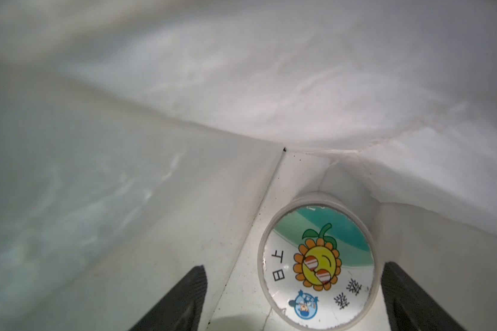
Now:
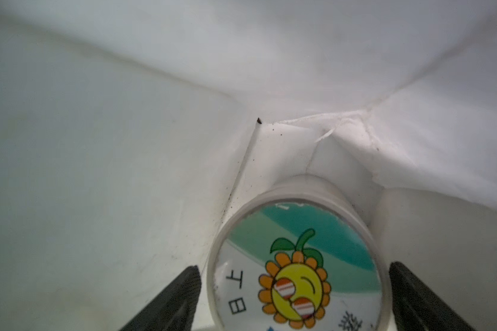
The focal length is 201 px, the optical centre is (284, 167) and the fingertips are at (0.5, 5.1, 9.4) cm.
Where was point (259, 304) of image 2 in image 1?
[293, 274]
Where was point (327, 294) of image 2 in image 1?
[339, 267]
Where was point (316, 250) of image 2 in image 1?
[332, 237]
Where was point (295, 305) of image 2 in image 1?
[317, 274]
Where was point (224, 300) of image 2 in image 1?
[269, 271]
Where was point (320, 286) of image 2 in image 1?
[334, 261]
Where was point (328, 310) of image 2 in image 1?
[339, 278]
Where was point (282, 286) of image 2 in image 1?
[309, 261]
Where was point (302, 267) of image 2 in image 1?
[323, 249]
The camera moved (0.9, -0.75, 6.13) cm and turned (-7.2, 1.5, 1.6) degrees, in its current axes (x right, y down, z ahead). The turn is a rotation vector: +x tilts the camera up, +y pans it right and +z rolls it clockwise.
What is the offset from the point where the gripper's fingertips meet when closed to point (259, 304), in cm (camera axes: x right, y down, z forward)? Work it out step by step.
Same point in image 1: (293, 274)
Lens distortion: small
Without the rotation = (293, 274) rotated by (7.2, -1.5, -1.6) degrees = (290, 243)
Disparity in y = 243 - 304 = -61 px
Pixels from centre = 243 - 167 = 76 px
Depth = (focal length × move down - pixels from centre × move ahead) / disparity = (201 × (-0.75) - 76 × 6.13) / (-61) = (-150.75 - 465.88) / (-61) = -616.63 / (-61) = 10.1 cm
Right of the camera ≈ -1.2 cm
Down from the camera ≈ 6.4 cm
From the fingertips = (right, down, depth) - fingertips = (-1.2, 6.4, 10.1) - (0.5, 5.1, 9.4) = (-1.7, 1.3, 0.7) cm
Between the fingers? maybe
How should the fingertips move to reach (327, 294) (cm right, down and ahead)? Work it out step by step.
Same point in image 1: (339, 267)
Lens distortion: small
Without the rotation = (339, 267) rotated by (7.2, -1.5, -1.6) degrees = (333, 235)
Disparity in y = 235 - 294 = -59 px
Pixels from centre = 235 - 167 = 68 px
Depth = (focal length × move down - pixels from centre × move ahead) / disparity = (201 × (-0.75) - 68 × 6.13) / (-59) = (-150.75 - 416.84) / (-59) = -567.59 / (-59) = 9.6 cm
Right of the camera ≈ 2.1 cm
Down from the camera ≈ 5.7 cm
From the fingertips = (right, down, depth) - fingertips = (2.1, 5.7, 9.6) - (0.5, 5.1, 9.4) = (1.6, 0.6, 0.2) cm
Between the fingers? yes
